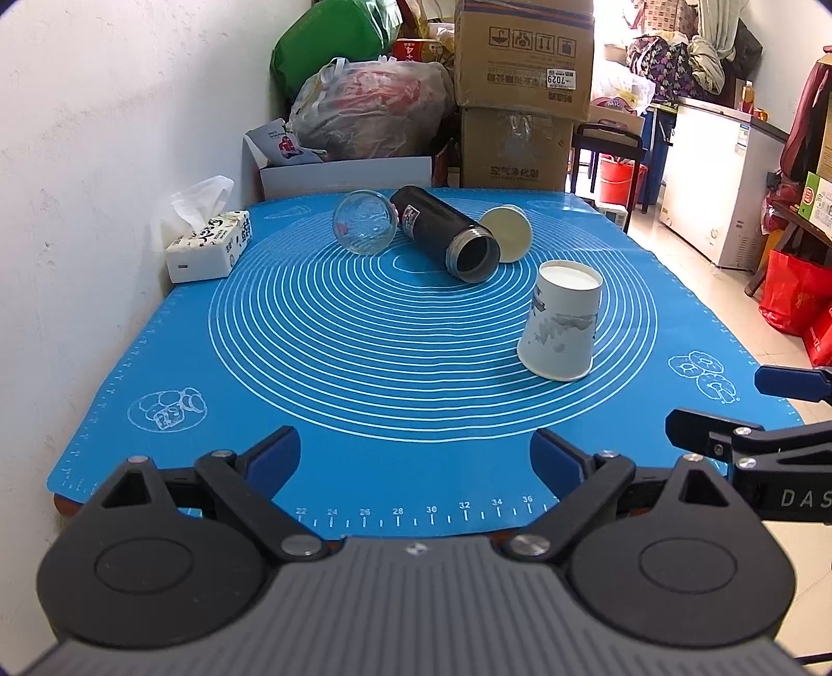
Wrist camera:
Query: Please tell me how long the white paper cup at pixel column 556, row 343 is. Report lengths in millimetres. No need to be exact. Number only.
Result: 96
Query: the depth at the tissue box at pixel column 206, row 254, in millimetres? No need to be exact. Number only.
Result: 431
